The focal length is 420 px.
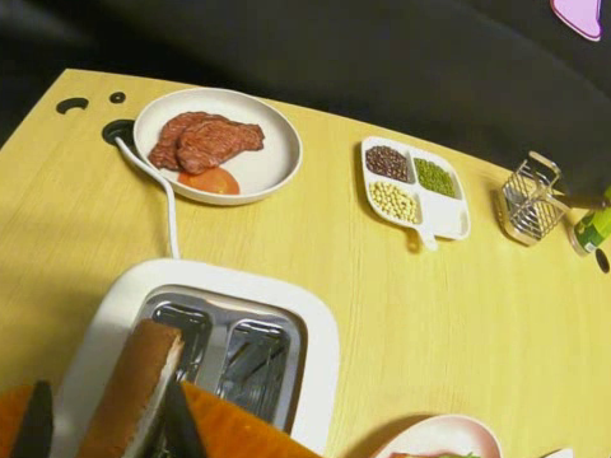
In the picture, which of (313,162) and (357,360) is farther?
(313,162)

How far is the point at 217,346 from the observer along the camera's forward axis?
0.18 metres

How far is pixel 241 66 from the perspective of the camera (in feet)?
1.94

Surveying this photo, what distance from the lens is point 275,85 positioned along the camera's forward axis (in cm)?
62.2

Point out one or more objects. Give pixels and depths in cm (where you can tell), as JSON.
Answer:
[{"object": "bread slice", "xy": [124, 416]}, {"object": "cord", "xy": [171, 223]}, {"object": "plate", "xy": [474, 435]}, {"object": "white toaster", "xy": [308, 353], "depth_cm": 19.1}]

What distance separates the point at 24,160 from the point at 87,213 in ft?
0.44

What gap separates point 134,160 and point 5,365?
11.49 inches

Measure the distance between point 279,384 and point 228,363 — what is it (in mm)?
27

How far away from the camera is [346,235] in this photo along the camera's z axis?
1.563ft

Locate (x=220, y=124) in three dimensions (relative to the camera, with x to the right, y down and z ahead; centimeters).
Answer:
(-10.0, -15.1, 50.4)

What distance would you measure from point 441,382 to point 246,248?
0.872 feet

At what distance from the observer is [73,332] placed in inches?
12.30

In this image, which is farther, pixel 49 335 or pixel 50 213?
pixel 50 213

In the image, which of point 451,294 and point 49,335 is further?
point 451,294

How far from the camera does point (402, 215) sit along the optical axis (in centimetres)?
50.5

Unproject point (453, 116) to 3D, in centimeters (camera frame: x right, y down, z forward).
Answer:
(27.2, -20.4, 65.9)

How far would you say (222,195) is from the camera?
0.43 m

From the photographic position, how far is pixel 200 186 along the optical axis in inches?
17.62
